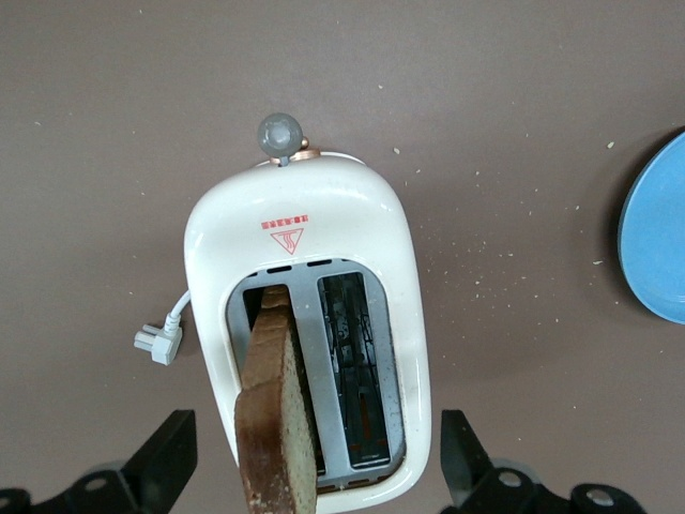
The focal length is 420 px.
- If the camera pans left, will the blue plate at (653,218) drift toward the middle of the frame?
= no
- If the blue plate at (653,218) were slid straight up to the top edge of the photo, would it still be in the left half?
= no
